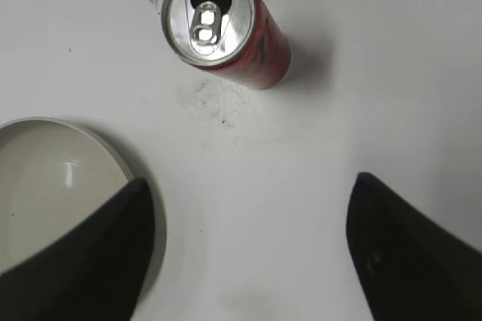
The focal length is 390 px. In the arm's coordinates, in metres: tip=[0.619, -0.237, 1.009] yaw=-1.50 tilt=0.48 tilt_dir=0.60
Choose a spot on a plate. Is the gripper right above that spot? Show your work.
Plate: at (58, 172)
Where the gripper would land: (314, 151)
Gap right in the picture ≈ -0.248 m
Gap up in the picture ≈ -0.022 m
Picture right, in the arm's axes = (cos(yaw), sin(yaw)) = (cos(-1.50), sin(-1.50)) = (0.071, -0.997)
Picture up, in the arm's axes = (-sin(yaw), cos(yaw)) = (0.997, 0.071)
Move = gap right × picture right + gap up × picture up = -0.248 × (0.071, -0.997) + (-0.022) × (0.997, 0.071) = (-0.040, 0.246) m
New position = tip + move = (0.619, -0.237) + (-0.040, 0.246) = (0.579, 0.009) m
Length of the move = √((-0.040)² + 0.246²) = 0.249 m
Lined up (within 0.02 m)? 0.249 ≥ 0.02, so no
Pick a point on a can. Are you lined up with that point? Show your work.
Can: at (220, 28)
Where the gripper would land: (314, 151)
Gap right in the picture ≈ -0.038 m
Gap up in the picture ≈ 0.076 m
Picture right, in the arm's axes = (cos(yaw), sin(yaw)) = (cos(-1.50), sin(-1.50)) = (0.071, -0.997)
Picture up, in the arm's axes = (-sin(yaw), cos(yaw)) = (0.997, 0.071)
Move = gap right × picture right + gap up × picture up = -0.038 × (0.071, -0.997) + 0.076 × (0.997, 0.071) = (0.073, 0.043) m
New position = tip + move = (0.619, -0.237) + (0.073, 0.043) = (0.692, -0.194) m
Length of the move = √(0.073² + 0.043²) = 0.085 m
Lined up (within 0.02 m)? 0.085 ≥ 0.02, so no
